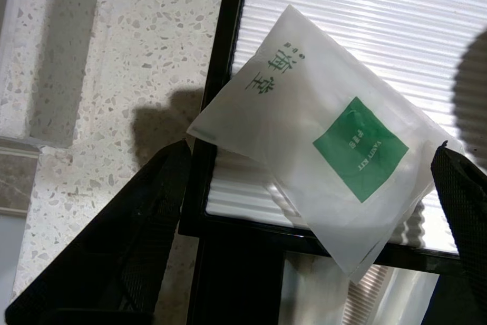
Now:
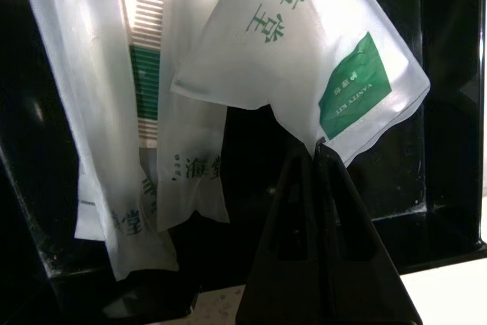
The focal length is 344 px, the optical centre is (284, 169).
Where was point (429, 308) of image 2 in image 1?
out of view
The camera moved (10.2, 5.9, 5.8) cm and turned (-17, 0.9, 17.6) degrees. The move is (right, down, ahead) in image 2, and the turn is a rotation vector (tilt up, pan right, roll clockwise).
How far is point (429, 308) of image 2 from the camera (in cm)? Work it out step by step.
In image 1: out of view, so can't triangulate
Depth by eye ≈ 20.5 cm
